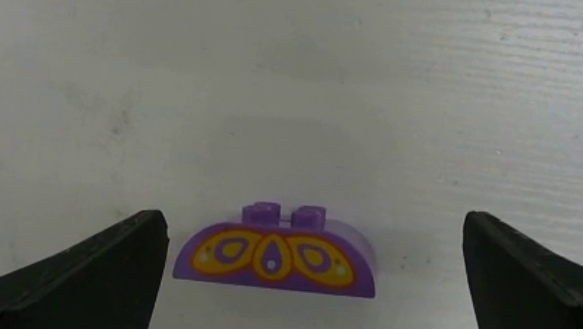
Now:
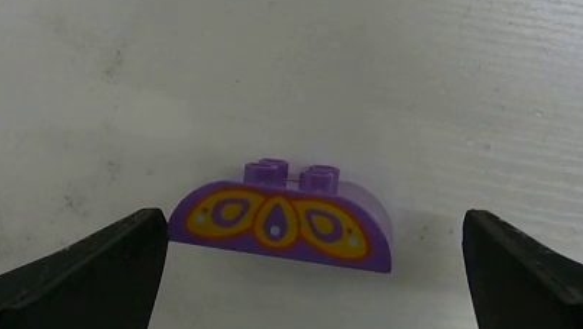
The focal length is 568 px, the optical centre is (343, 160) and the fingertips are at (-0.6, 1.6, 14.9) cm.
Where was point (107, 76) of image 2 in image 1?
[115, 133]
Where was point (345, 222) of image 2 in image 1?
[332, 254]
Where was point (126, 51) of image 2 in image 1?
[132, 111]
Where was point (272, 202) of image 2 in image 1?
[268, 239]
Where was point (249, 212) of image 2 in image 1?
[248, 249]
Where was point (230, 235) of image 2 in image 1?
[232, 270]
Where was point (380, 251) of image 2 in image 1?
[365, 278]
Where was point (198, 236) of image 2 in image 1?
[203, 273]
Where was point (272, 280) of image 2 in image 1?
[268, 312]
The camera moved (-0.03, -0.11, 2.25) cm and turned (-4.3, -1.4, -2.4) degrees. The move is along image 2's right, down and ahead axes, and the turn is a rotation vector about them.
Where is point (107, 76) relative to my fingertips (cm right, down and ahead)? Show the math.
Same point in image 1: (115, 133)
Lens distortion: small
Without the rotation = (115, 133) rotated by (4.3, 1.4, 2.4) degrees = (132, 81)
Parallax in x = 132 - 107 = 25 px
Pixels from centre = 132 - 343 = -211 px
Depth = (focal length * move right - pixels from centre * move ahead) / parallax = (568 * (-0.03) - (-211) * 2.25) / 25 = (-17.04 - (-474.75)) / 25 = 457.71 / 25 = 18.3 cm
Right of the camera = (x - centre x) * depth / focal length = (107 - 343) * 18.3 / 568 = -7.6 cm
Down from the camera = (y - centre y) * depth / focal length = (76 - 160) * 18.3 / 568 = -2.7 cm
Offset = (right, down, depth) - fingertips = (-7.6, -2.7, 18.3) - (-0.6, 1.6, 14.9) = (-7.0, -4.3, 3.4) cm
Would the fingertips close on that exact spot? no
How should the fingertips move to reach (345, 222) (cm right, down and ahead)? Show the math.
Same point in image 1: (332, 254)
Lens distortion: small
Without the rotation = (332, 254) rotated by (4.3, 1.4, 2.4) degrees = (343, 210)
Parallax in y = 210 - 222 = -12 px
Pixels from centre = 210 - 160 = 50 px
Depth = (focal length * move down - pixels from centre * move ahead) / parallax = (568 * (-0.11) - 50 * 2.25) / (-12) = (-62.48 - 112.5) / (-12) = -174.98 / (-12) = 14.6 cm
Right of the camera = (x - centre x) * depth / focal length = (345 - 343) * 14.6 / 568 = 0.1 cm
Down from the camera = (y - centre y) * depth / focal length = (222 - 160) * 14.6 / 568 = 1.6 cm
Offset = (right, down, depth) - fingertips = (0.1, 1.6, 14.6) - (-0.6, 1.6, 14.9) = (0.7, 0.0, -0.3) cm
Would the fingertips close on that exact spot? yes
